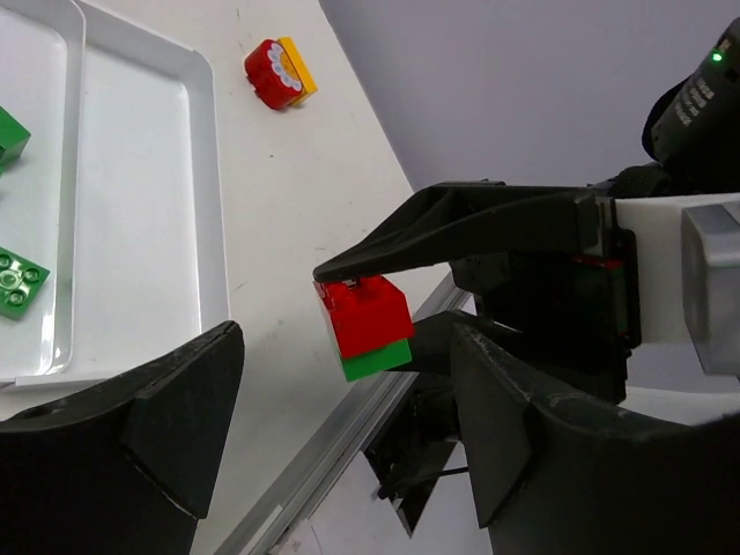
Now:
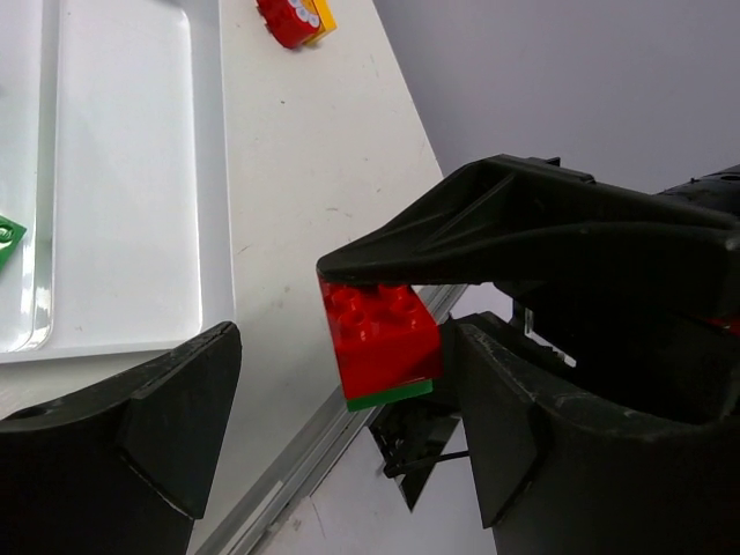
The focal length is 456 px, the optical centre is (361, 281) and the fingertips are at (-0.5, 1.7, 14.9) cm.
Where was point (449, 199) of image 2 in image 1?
[409, 215]
